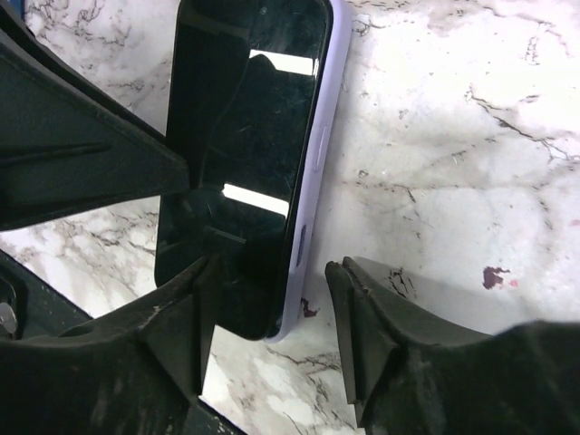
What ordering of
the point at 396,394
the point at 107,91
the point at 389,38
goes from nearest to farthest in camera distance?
the point at 396,394
the point at 389,38
the point at 107,91

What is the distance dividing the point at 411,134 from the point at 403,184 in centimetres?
1.9

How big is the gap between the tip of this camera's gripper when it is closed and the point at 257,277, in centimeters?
1.2

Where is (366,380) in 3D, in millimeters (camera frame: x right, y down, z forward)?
(18, 39, 87)

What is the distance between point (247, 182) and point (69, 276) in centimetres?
20.3

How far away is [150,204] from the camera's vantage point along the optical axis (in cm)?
20.8

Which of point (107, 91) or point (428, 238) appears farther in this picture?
point (107, 91)

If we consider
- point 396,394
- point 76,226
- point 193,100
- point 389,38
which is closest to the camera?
point 396,394

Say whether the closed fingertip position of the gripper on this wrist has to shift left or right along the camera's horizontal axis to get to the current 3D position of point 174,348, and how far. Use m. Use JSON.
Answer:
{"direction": "left", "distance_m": 0.025}

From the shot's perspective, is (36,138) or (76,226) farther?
(76,226)

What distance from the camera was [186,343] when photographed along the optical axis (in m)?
0.10

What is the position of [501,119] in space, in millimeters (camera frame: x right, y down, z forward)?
(69, -33, 116)

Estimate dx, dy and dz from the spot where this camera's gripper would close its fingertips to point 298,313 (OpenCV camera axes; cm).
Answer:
(0.9, 2.5, 2.0)

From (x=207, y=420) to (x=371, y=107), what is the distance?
20.5 centimetres

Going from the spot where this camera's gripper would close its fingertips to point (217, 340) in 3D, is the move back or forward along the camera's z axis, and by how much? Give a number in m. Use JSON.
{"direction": "forward", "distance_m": 0.051}

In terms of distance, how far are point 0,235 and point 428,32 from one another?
1.225 feet

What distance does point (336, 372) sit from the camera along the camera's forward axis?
165mm

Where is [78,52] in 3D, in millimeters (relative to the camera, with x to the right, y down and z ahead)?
(-133, -104, 217)

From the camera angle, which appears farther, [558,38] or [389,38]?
[389,38]

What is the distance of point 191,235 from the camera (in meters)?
0.17

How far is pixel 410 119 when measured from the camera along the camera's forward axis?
0.427ft

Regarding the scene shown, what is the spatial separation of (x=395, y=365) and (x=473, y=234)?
0.08 m

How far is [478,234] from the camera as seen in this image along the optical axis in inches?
4.94

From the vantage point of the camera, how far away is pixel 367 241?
0.480ft

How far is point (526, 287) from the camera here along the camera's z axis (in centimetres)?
12.1

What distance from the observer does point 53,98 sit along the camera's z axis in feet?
0.40

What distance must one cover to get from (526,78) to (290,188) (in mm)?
87
